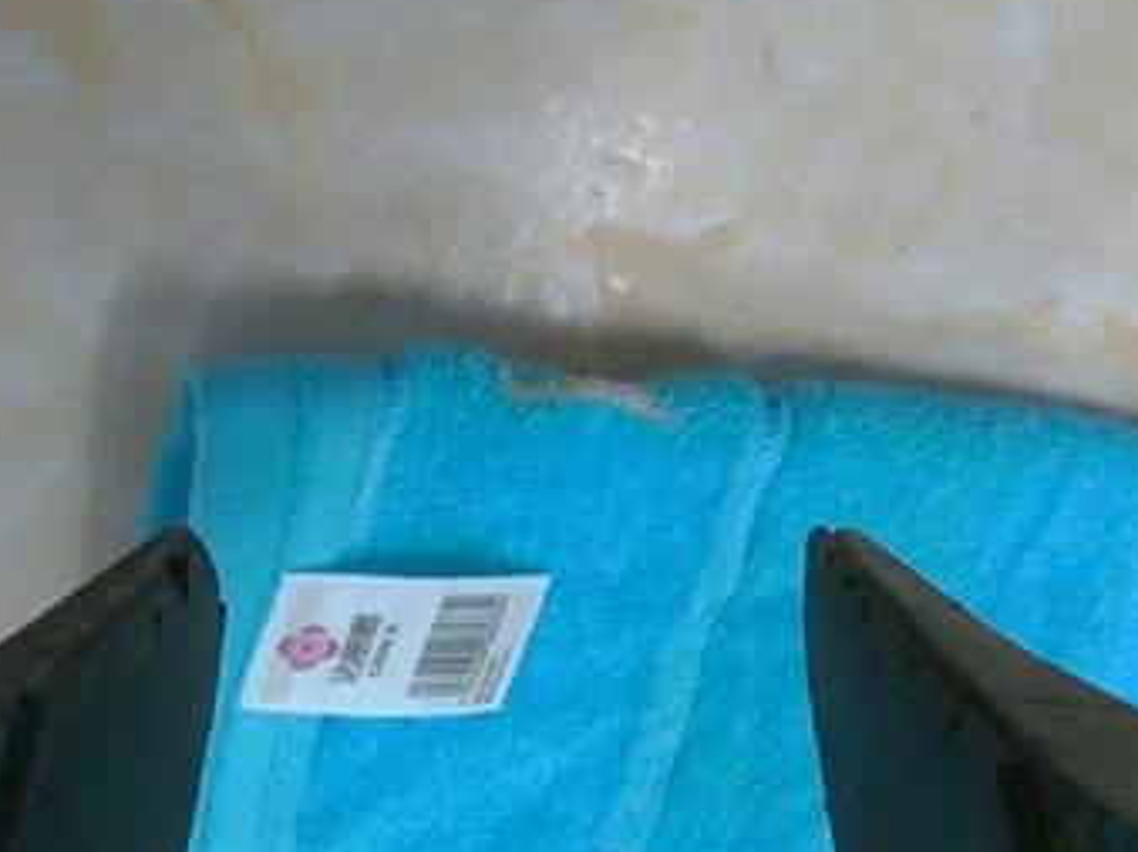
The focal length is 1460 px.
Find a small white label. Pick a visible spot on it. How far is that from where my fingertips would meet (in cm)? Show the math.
Where the fingertips would meet: pixel (509, 570), depth ~ 14.9 cm
Small white label: pixel (382, 648), depth ~ 24.1 cm
Forward = object depth - fingertip depth = 24.1 - 14.9 = 9.2 cm
Right of the fingertips ~ -2.1 cm
Down from the fingertips ~ 2.5 cm
Straight-line distance = sqrt(forward**2 + right**2 + down**2) = sqrt(9.2**2 + (-2.1)**2 + 2.5**2) = 9.8 cm
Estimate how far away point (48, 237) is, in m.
0.215
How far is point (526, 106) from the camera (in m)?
0.231
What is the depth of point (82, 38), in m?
0.207
